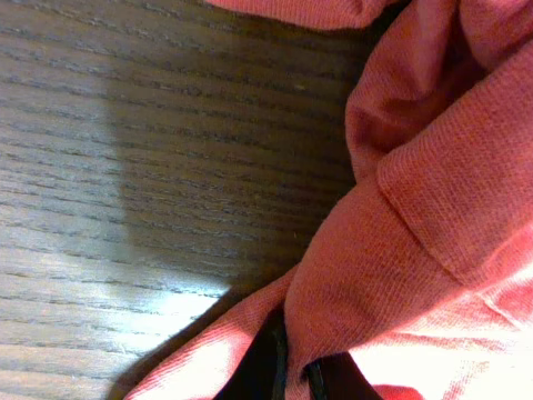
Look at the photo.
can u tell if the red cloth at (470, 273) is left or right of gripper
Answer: Right
